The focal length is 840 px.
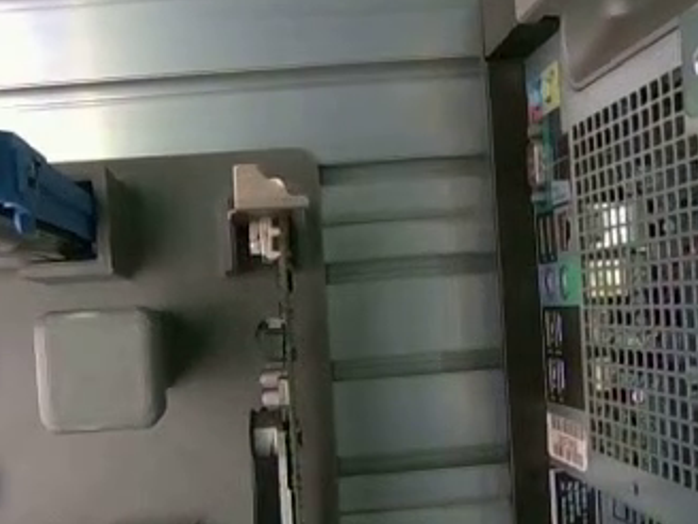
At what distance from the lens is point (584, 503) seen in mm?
332

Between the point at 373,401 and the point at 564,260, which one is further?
the point at 373,401

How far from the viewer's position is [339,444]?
34.0cm

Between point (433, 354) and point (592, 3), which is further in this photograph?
point (433, 354)

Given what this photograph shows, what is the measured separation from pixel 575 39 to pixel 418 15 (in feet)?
0.249

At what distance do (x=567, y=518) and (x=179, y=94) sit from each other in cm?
22.9

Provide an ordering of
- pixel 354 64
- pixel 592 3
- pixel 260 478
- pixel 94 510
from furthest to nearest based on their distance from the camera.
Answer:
pixel 354 64, pixel 94 510, pixel 592 3, pixel 260 478

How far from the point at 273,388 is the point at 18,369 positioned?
122 mm

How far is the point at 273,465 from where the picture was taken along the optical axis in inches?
10.16

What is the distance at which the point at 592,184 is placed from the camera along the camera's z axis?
28.5 cm

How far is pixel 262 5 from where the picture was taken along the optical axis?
0.347m

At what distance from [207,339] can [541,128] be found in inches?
5.93

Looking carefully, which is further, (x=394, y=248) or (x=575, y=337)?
(x=394, y=248)

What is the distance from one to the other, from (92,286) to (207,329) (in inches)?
1.92

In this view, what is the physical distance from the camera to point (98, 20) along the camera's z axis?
1.116 feet

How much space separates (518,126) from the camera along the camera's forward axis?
1.108 feet

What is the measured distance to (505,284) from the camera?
0.335m

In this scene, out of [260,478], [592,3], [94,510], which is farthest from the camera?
[94,510]

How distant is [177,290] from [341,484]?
0.104m

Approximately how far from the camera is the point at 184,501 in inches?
12.91

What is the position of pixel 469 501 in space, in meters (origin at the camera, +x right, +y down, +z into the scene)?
(0.049, 0.099, 0.343)

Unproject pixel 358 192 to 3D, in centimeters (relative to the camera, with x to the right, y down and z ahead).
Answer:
(0.3, -2.7, 34.7)

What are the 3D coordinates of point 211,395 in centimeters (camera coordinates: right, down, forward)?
(-5.5, 5.4, 33.2)
